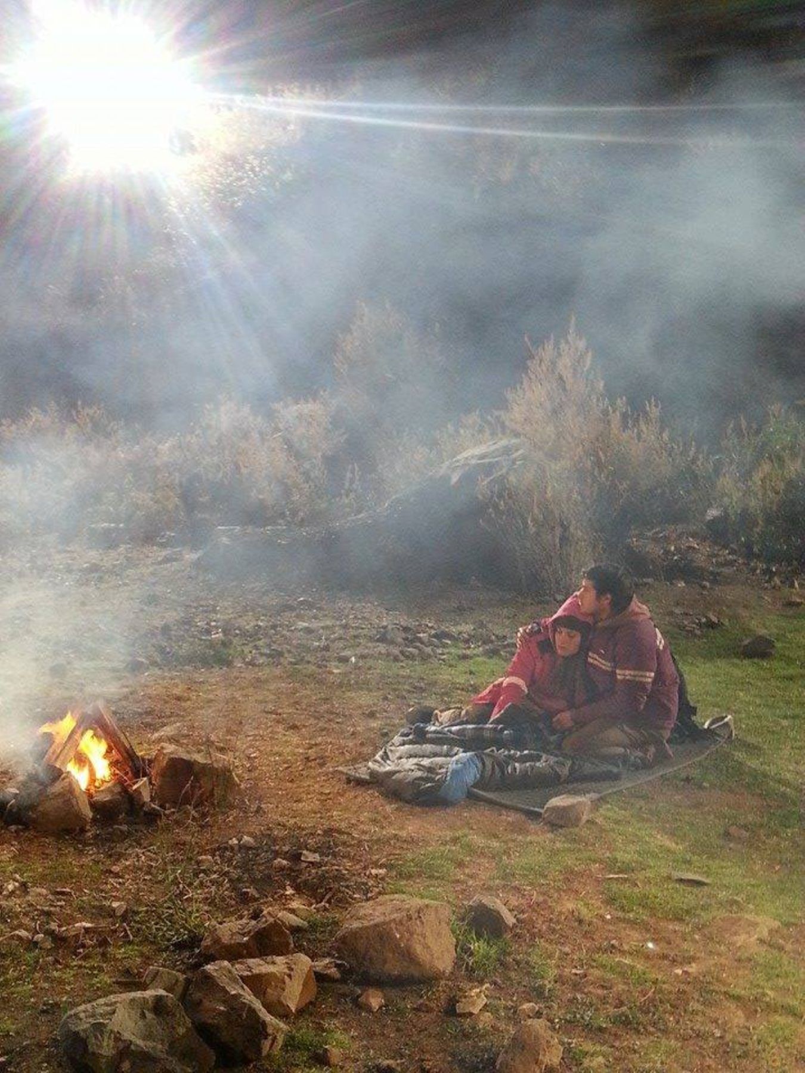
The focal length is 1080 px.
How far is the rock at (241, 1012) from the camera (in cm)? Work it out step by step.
Endpoints: (193, 974), (267, 1058)
Physical span ≈ 27.7 cm
Apparent span = √((267 − 193)² + (1058 − 974)²) = 112 px
Distance from the camera = focal length × physical span ÷ apparent span = 1080 × 27.7 ÷ 112 = 267.1 cm
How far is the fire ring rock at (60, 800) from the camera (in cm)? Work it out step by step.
Endpoints: (64, 772), (64, 834)
Physical span ≈ 23.3 cm
Apparent span = 834 − 772 = 62 px
Distance from the camera = focal length × physical span ÷ apparent span = 1080 × 23.3 ÷ 62 = 405.9 cm
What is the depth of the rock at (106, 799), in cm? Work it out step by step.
Endpoints: (111, 782), (111, 822)
Physical span ≈ 15.3 cm
Apparent span = 822 − 782 = 40 px
Distance from the camera = focal length × physical span ÷ apparent span = 1080 × 15.3 ÷ 40 = 413.1 cm
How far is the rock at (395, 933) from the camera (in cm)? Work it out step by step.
Endpoints: (335, 940), (455, 941)
Physical span ≈ 34.6 cm
Apparent span = √((455 − 335)² + (941 − 940)²) = 120 px
Distance from the camera = focal length × physical span ÷ apparent span = 1080 × 34.6 ÷ 120 = 311.4 cm
